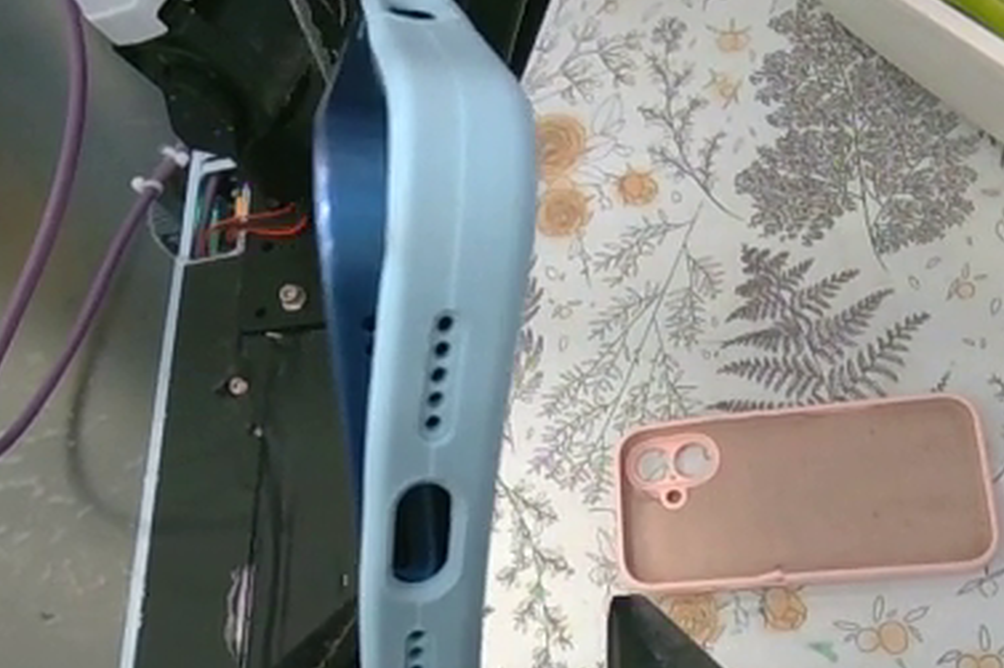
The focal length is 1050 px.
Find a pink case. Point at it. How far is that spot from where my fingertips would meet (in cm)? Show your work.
Where the fingertips would meet: at (490, 626), depth ≈ 14.9 cm
Pink case: at (840, 491), depth ≈ 43.5 cm
Ahead = object depth - fingertip depth = 43.5 - 14.9 = 28.6 cm
Right of the fingertips ≈ 14.2 cm
Down from the fingertips ≈ -1.9 cm
Distance = √(ahead² + right² + down²) = √(28.6² + 14.2² + (-1.9)²) = 32.0 cm
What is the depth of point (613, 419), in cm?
48.0
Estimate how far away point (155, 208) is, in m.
0.604
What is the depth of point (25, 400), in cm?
58.6
